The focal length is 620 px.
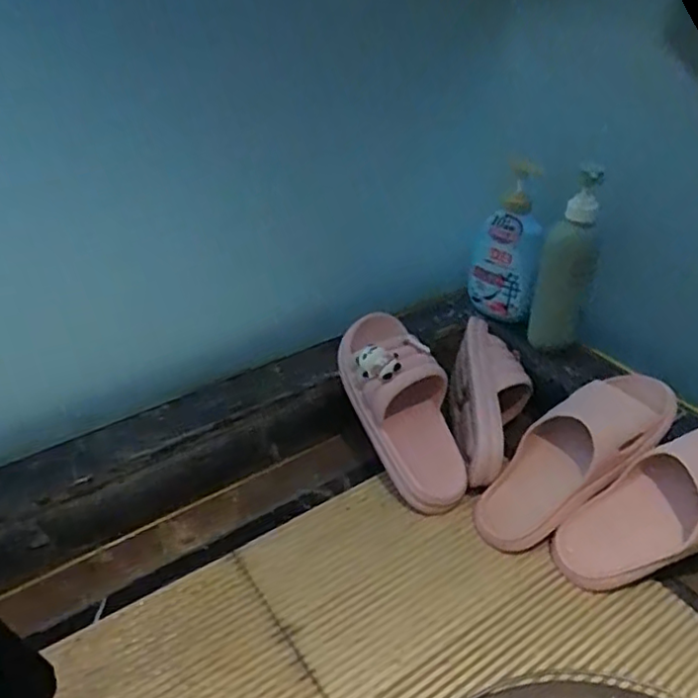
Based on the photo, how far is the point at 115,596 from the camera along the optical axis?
0.634 metres

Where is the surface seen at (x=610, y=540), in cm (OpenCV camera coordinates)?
(26.6, 19.5, 63.7)

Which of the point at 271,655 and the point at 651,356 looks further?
the point at 651,356

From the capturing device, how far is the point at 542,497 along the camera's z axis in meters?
0.674

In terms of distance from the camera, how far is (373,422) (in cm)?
71.7

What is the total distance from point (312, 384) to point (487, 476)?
0.749 ft

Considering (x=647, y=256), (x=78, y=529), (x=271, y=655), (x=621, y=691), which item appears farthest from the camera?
(x=647, y=256)

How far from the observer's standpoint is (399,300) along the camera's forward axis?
2.753ft

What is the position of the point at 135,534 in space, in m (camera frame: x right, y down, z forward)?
(-0.238, 0.207, 0.697)

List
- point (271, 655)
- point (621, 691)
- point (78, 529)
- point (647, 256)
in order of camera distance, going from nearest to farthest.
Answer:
point (621, 691) → point (271, 655) → point (78, 529) → point (647, 256)

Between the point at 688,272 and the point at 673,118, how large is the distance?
0.555 ft

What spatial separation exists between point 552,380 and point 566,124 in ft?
1.015

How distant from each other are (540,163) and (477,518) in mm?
426

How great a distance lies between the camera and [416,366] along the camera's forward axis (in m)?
0.704

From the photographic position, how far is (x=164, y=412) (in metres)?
0.712

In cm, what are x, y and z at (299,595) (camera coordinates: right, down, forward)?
(-5.0, 24.7, 62.6)

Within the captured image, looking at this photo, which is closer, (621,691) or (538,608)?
(621,691)

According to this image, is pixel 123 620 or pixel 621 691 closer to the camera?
pixel 621 691

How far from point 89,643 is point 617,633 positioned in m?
0.500

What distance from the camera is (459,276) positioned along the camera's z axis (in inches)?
33.98

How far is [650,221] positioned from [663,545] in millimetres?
355

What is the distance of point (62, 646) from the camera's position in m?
0.585

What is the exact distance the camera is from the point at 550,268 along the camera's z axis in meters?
0.768
